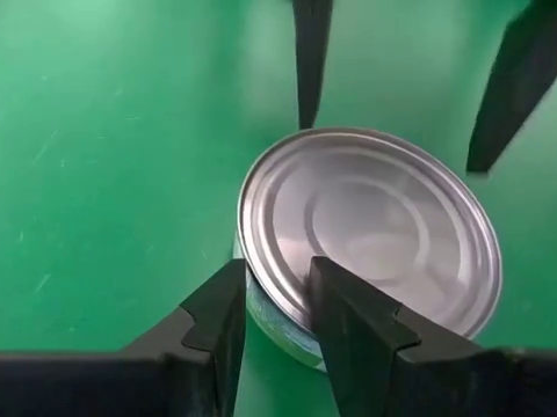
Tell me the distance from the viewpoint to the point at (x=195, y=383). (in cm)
4.4 cm.
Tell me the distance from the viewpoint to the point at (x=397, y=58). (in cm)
17.8 cm.
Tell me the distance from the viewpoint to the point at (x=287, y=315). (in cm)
10.0 cm.
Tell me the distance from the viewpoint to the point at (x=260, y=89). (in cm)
15.5 cm.
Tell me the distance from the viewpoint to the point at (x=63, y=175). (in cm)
12.1 cm.
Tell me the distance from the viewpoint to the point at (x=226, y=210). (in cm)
12.5 cm.
